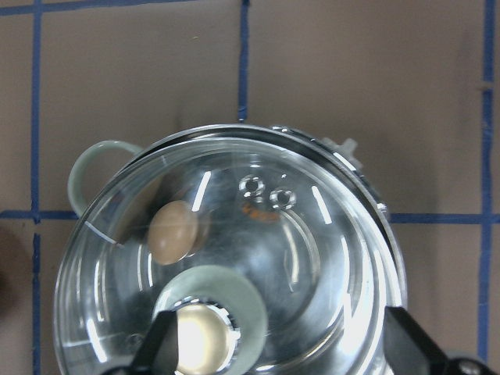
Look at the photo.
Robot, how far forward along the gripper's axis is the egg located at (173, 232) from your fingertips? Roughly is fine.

about 16 centimetres

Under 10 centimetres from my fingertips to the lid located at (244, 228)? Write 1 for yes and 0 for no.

0

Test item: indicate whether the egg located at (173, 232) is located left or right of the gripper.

left

